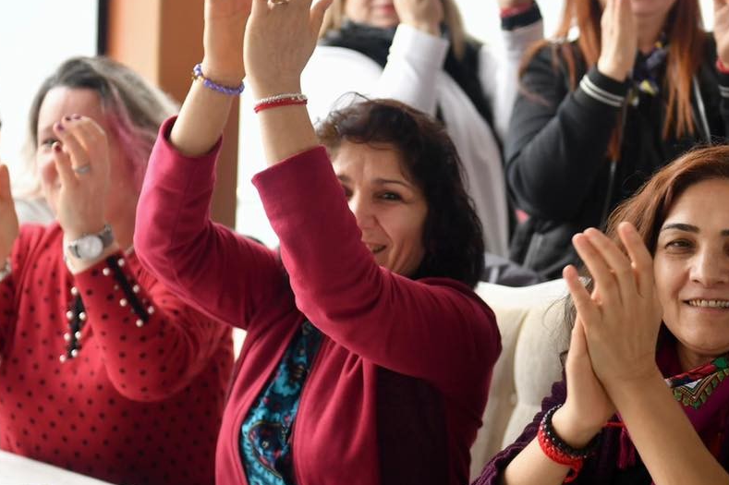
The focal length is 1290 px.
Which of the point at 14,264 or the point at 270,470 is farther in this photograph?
the point at 14,264

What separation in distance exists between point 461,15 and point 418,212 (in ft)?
5.06

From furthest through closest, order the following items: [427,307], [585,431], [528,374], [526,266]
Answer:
[526,266], [528,374], [427,307], [585,431]

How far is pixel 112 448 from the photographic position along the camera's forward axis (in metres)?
2.21

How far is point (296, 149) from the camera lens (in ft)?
5.47

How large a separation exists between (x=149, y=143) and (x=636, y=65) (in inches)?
45.7

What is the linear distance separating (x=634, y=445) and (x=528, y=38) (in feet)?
6.31

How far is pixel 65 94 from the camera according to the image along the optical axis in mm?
2368

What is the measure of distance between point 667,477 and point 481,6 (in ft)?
12.5

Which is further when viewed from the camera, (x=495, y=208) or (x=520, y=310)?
(x=495, y=208)

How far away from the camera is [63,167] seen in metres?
2.08

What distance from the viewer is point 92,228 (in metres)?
2.06

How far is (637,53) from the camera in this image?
2.89 meters

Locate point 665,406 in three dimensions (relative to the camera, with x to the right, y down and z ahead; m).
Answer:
(0.32, 0.17, 1.37)

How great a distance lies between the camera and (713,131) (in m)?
2.81

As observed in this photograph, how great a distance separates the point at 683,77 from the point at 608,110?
0.28m

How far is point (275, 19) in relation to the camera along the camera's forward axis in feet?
5.64

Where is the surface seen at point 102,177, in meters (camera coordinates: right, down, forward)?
(-0.42, -0.10, 2.09)

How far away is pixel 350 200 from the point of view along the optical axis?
1926 millimetres

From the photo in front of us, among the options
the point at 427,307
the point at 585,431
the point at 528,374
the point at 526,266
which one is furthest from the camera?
the point at 526,266

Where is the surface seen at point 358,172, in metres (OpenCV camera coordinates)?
(-0.01, -0.10, 1.93)

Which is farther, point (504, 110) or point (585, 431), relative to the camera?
point (504, 110)

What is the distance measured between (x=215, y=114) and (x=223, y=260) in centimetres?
24
